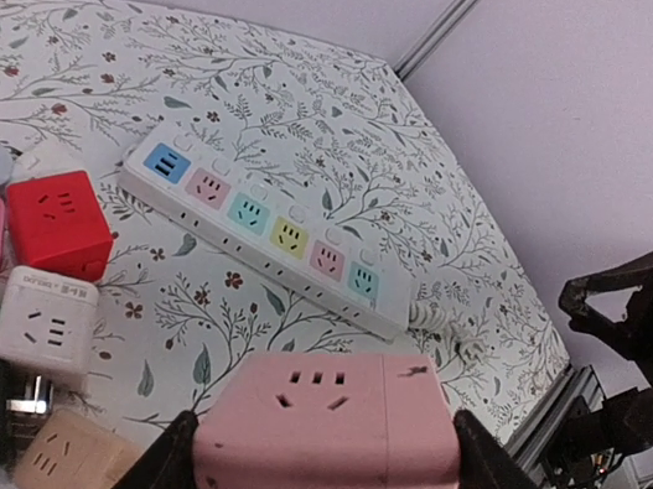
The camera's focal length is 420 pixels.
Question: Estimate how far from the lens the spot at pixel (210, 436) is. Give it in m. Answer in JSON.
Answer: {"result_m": 0.084}

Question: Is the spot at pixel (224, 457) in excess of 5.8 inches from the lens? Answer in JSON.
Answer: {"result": false}

